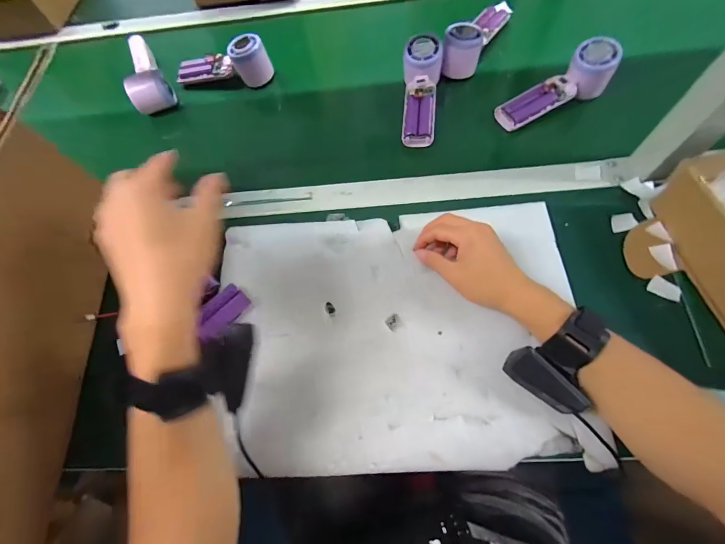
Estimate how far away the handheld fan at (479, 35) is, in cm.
53.0
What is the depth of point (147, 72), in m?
0.544
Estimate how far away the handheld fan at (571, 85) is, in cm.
47.6
